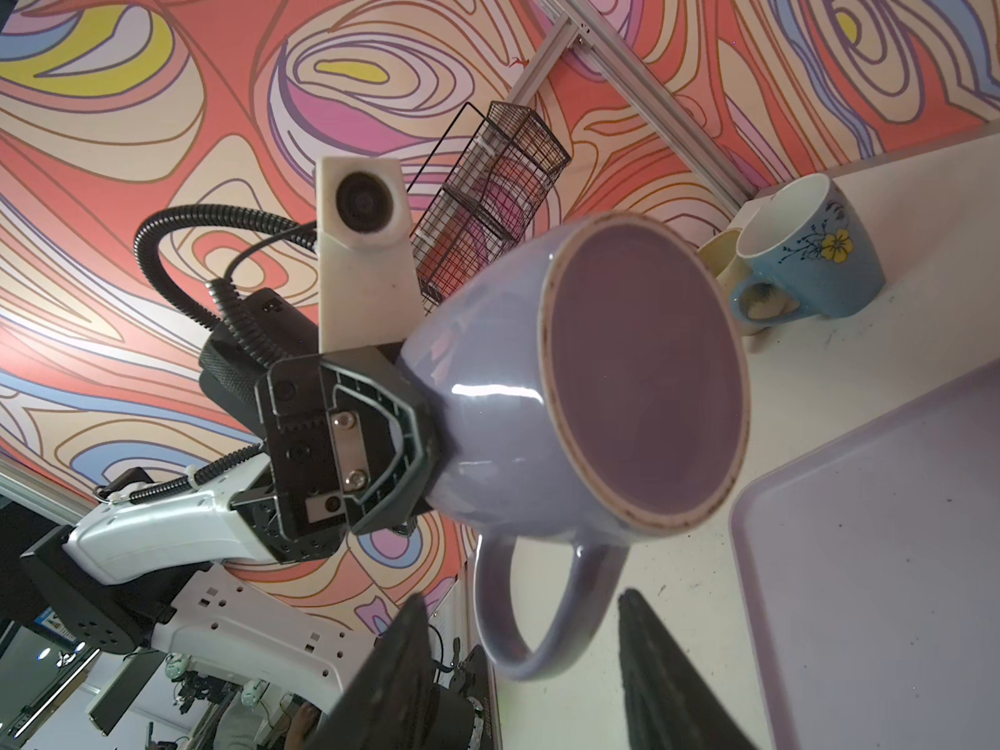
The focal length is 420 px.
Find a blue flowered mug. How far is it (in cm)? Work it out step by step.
Location: (809, 260)
Edge pixels: (765, 202), (821, 316)
Size in pixels = sqrt((821 - 765)^2 + (316 - 202)^2) = 127 px
Real size: about 11.2 cm
Distance = focal length * real size / size in pixels = 420 * 11.2 / 127 = 37.0 cm
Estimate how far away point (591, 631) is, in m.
0.10
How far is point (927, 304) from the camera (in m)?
0.32
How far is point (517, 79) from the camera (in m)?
0.64
